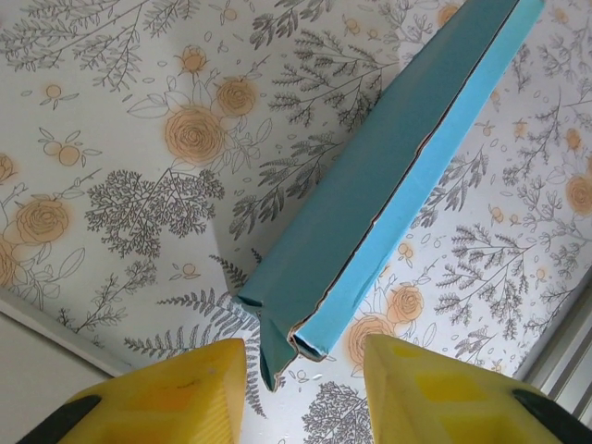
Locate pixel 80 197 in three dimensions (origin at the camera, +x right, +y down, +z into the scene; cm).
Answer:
(-13.6, -1.6, 22.2)

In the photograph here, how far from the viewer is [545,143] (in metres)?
0.341

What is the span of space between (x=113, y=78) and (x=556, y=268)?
1.291ft

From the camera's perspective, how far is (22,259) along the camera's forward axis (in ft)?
0.685

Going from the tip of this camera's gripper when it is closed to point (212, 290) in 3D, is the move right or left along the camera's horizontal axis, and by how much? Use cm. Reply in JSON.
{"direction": "left", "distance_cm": 5.9}

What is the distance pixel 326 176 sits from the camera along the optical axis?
247 millimetres

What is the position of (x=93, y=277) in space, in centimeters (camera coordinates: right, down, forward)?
(-12.5, 3.4, 21.8)

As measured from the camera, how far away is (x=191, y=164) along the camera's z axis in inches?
9.60

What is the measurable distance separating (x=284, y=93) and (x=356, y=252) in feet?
0.608

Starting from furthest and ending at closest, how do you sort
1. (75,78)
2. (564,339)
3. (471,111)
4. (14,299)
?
(564,339) → (75,78) → (14,299) → (471,111)

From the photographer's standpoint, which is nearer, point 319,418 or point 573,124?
point 319,418

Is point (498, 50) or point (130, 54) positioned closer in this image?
point (498, 50)

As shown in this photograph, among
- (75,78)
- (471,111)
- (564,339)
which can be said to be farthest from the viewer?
(564,339)

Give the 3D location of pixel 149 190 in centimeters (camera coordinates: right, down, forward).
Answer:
(-9.8, -2.1, 23.4)

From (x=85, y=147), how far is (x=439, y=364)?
0.237 m

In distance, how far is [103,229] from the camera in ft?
0.733

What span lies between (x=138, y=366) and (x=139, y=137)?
146 millimetres

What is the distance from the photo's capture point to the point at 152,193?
0.769 ft

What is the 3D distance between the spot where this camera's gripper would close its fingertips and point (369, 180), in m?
0.075

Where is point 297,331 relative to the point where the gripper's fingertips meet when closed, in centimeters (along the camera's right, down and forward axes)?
(-0.2, 0.0, 2.0)

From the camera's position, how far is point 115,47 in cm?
23.9

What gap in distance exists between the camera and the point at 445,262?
0.292 m

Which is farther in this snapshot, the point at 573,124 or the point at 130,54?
the point at 573,124

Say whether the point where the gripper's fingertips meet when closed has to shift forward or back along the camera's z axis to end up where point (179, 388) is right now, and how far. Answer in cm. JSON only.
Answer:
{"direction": "back", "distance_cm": 2.2}

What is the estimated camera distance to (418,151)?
0.133 meters

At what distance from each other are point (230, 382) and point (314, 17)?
0.289m

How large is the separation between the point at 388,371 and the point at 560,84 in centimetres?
41.2
